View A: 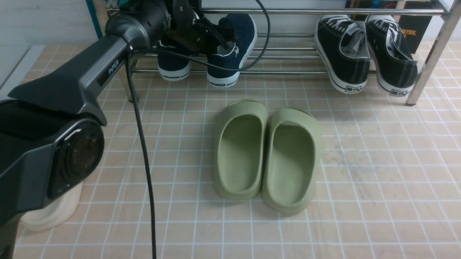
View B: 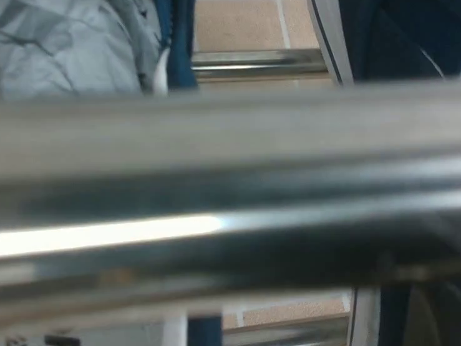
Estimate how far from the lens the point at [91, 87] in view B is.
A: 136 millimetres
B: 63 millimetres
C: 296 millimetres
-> A
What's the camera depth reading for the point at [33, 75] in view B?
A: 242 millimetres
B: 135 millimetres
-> B
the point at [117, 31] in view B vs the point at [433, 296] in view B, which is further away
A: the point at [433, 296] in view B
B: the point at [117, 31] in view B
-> B
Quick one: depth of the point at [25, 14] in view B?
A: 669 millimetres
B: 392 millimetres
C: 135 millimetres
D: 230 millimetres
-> C
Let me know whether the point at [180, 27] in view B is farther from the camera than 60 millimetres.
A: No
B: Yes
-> B
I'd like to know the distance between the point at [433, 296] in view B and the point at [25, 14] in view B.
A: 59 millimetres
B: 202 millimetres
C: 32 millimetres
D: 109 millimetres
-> D
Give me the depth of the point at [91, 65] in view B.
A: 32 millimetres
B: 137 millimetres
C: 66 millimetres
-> B
